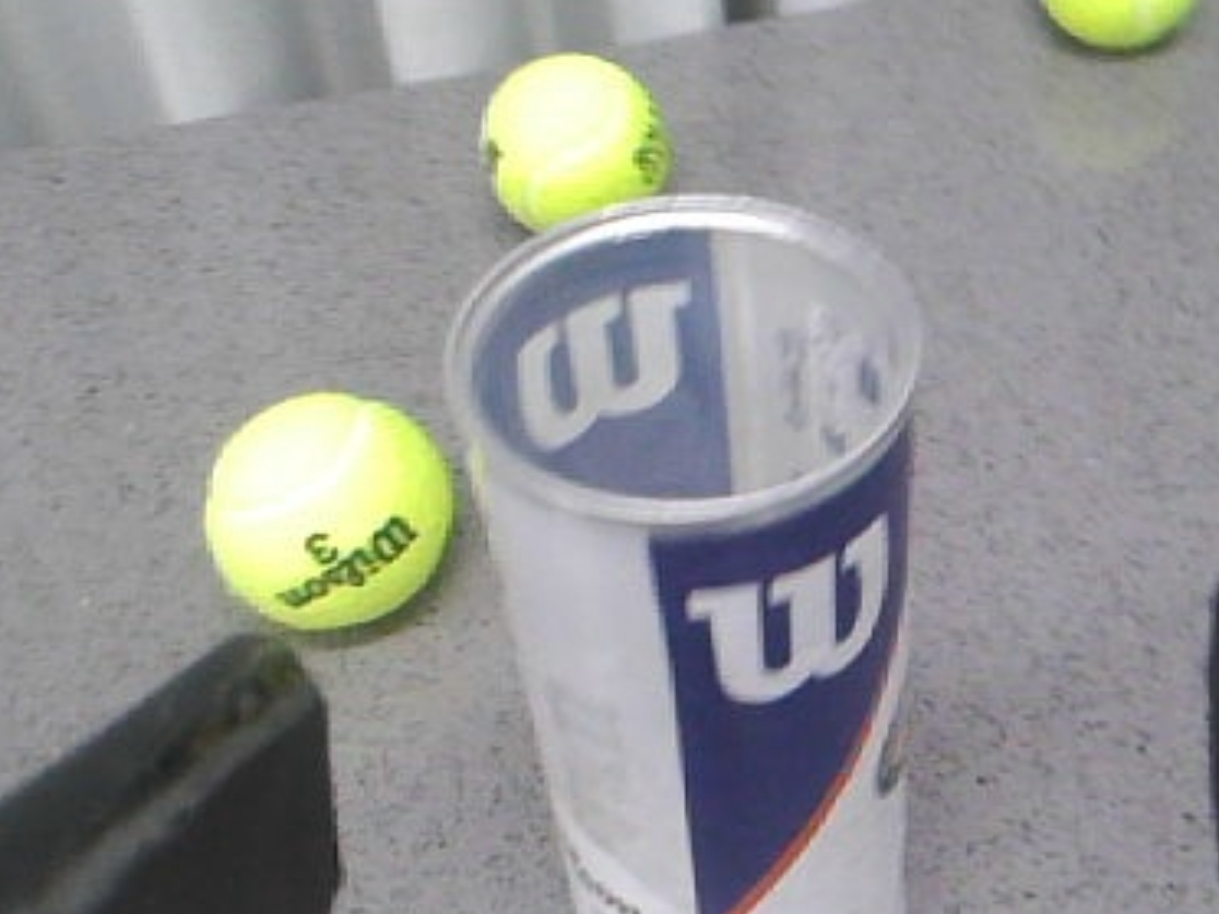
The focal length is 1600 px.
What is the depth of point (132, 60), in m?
0.654
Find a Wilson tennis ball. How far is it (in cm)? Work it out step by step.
Position in the image: (571, 129)
Edges: (483, 161), (655, 107)
Size in pixels = √((655 - 483)² + (161 - 107)²) = 180 px
Real size ≈ 6.4 cm
Distance = focal length · real size / size in pixels = 1600 · 6.4 / 180 = 56.9 cm
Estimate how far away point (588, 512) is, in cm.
22.7
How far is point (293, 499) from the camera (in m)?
0.434
